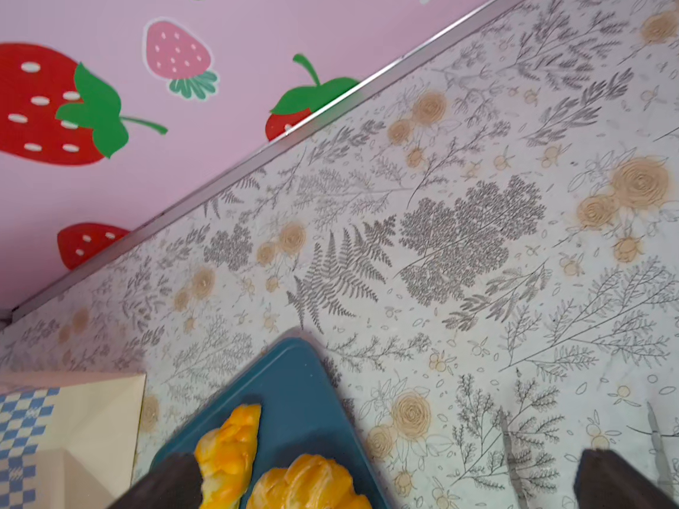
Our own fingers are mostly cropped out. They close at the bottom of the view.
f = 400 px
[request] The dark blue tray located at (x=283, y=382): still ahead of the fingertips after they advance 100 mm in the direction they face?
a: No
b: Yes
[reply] b
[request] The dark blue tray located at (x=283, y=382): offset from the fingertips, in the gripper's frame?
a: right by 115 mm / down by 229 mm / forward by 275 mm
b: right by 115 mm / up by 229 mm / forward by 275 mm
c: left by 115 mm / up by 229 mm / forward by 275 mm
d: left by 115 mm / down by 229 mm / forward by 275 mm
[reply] d
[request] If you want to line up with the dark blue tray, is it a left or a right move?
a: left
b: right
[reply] a
